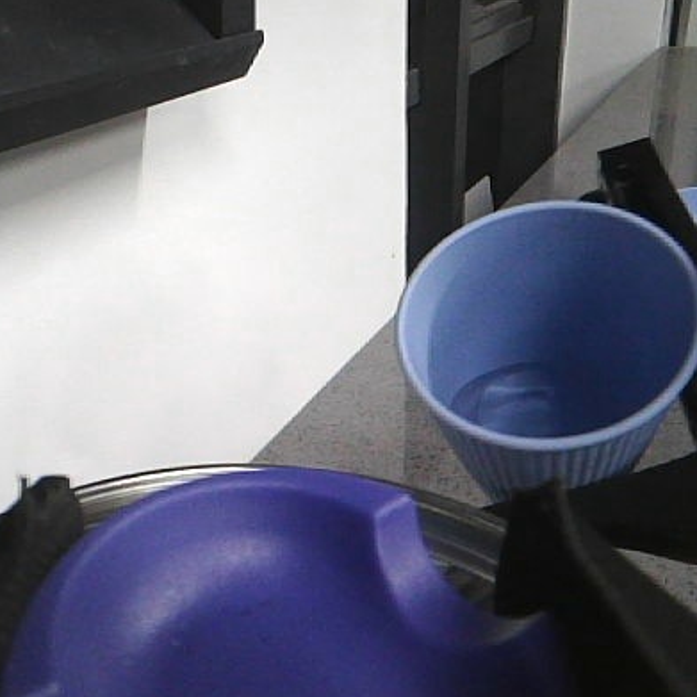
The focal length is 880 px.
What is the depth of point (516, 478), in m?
0.26
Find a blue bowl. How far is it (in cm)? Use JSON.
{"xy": [248, 615], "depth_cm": 10.1}
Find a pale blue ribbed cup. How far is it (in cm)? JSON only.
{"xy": [553, 321], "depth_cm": 29.0}
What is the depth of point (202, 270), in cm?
54.8
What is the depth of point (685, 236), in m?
0.29
